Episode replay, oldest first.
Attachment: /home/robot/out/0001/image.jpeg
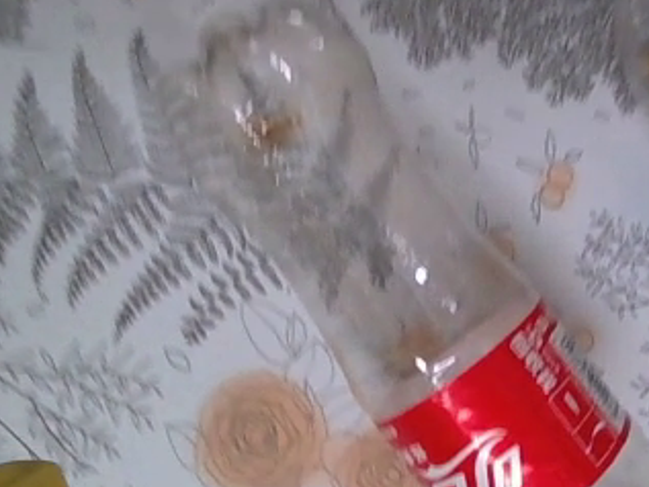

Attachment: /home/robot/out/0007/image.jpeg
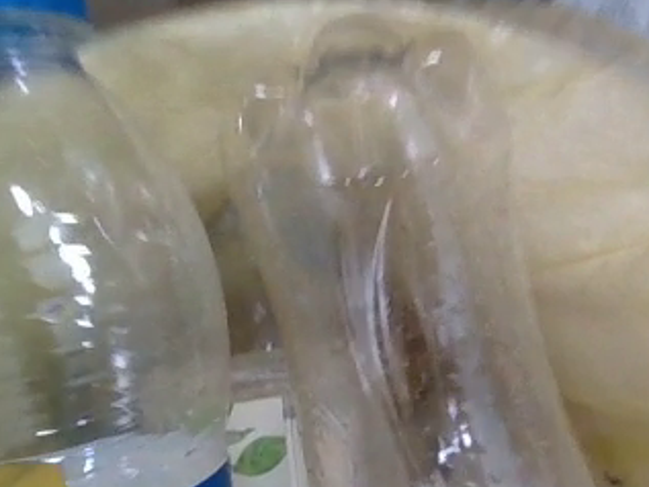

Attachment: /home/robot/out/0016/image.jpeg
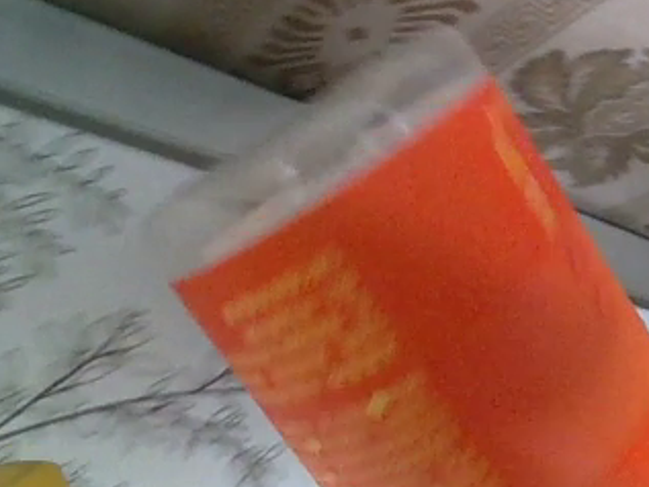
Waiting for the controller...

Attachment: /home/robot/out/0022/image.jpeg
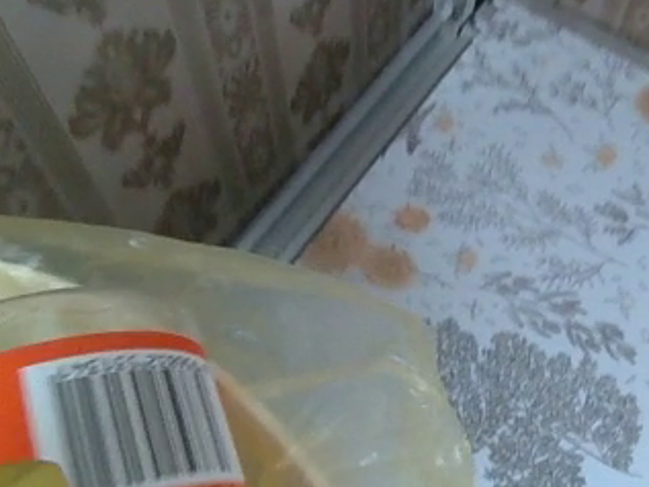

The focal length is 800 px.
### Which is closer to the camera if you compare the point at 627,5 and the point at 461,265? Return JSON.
{"result": "point at 461,265"}

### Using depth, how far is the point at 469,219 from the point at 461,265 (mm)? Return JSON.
{"result_mm": 34}

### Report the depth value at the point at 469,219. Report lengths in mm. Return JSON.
{"result_mm": 527}

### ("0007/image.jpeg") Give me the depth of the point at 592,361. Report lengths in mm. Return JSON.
{"result_mm": 274}

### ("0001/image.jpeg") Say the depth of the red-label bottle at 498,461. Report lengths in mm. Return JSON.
{"result_mm": 206}

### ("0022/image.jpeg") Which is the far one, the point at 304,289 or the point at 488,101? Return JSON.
{"result": "point at 488,101"}

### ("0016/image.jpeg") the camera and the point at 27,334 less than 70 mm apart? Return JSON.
{"result": false}

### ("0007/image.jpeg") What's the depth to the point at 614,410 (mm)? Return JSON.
{"result_mm": 278}

